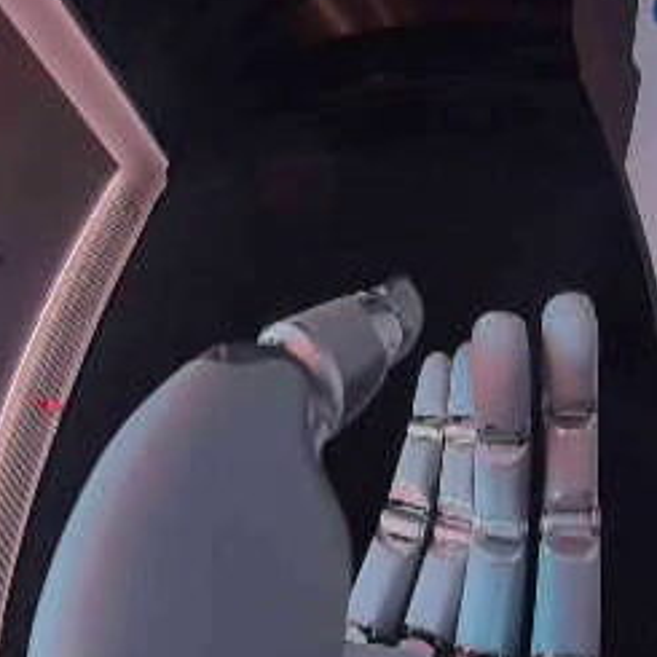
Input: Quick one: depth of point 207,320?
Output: 110.9 cm
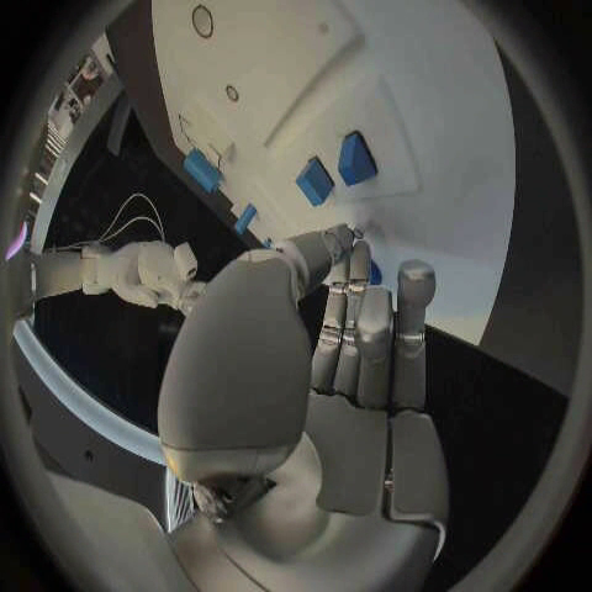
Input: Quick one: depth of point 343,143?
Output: 6.9 cm
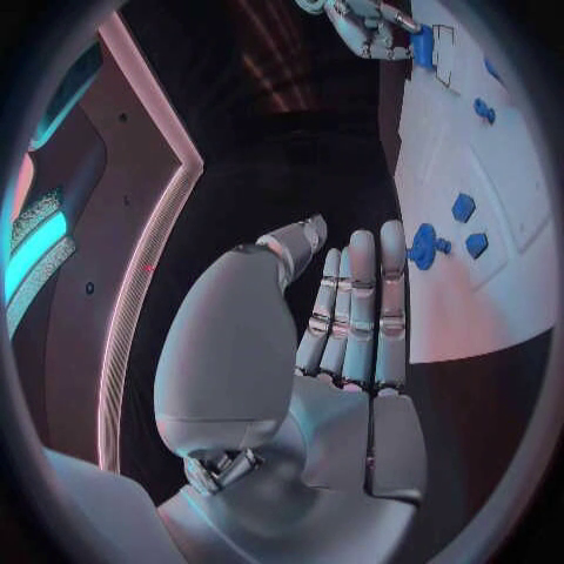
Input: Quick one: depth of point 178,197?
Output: 141.6 cm
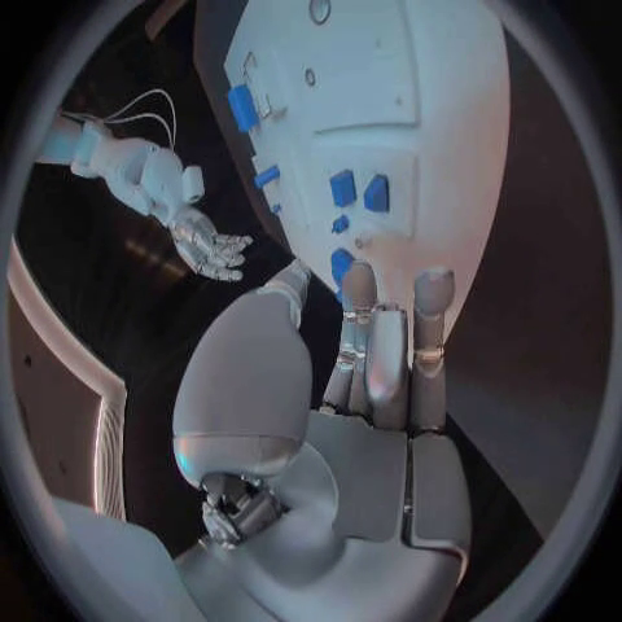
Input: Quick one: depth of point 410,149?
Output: 7.9 cm
